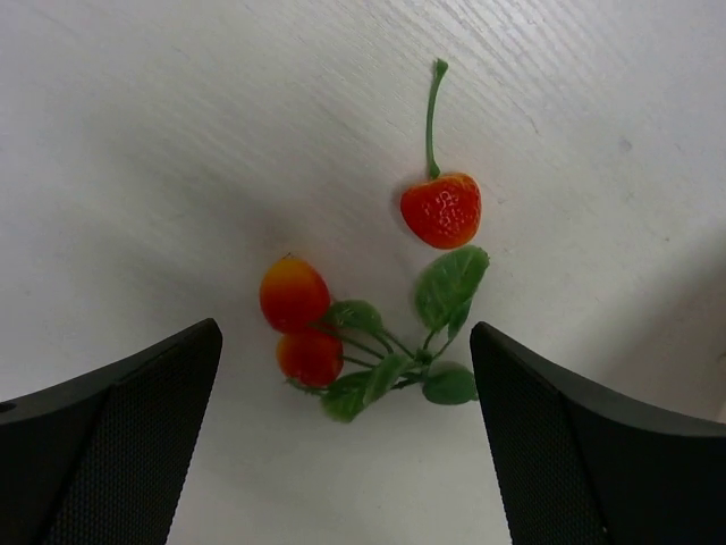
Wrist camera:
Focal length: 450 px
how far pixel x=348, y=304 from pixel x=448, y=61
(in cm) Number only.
8.6
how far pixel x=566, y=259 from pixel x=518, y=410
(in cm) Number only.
7.7
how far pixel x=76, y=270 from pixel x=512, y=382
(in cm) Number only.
14.9
